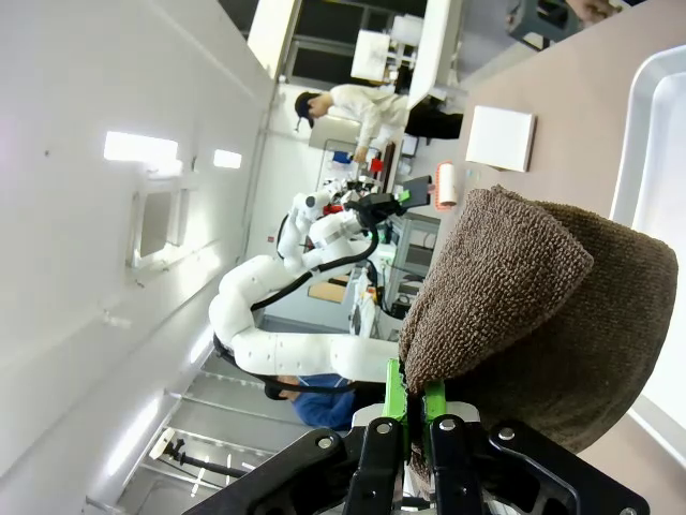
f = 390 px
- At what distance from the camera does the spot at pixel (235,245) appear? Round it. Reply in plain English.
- Looks like 17 feet.
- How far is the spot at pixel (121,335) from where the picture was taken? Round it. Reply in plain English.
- The camera is 8 feet from the spot at pixel (121,335).
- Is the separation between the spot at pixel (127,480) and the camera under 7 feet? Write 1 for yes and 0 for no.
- 0
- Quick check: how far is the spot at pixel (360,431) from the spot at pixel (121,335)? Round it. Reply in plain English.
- Estimated: 10 feet.
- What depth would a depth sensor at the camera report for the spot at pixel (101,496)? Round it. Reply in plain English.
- Roughly 7 feet from the viewpoint.
